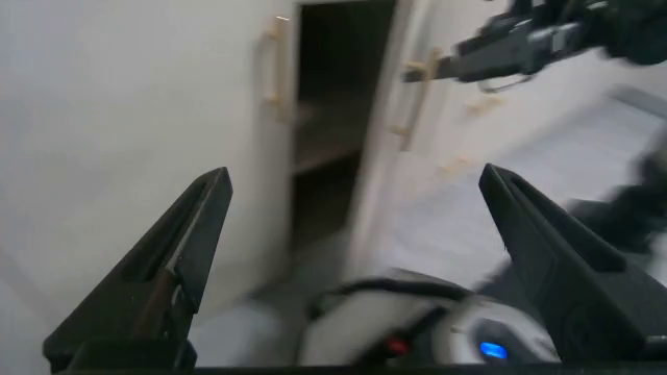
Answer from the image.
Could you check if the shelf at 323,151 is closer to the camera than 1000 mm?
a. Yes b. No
a.
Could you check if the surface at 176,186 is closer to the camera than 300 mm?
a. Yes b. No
b.
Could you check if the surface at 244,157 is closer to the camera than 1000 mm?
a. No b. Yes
b.
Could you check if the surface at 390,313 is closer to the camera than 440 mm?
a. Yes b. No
b.
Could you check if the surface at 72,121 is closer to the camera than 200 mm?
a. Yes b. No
b.
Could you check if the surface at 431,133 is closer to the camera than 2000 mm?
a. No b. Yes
b.
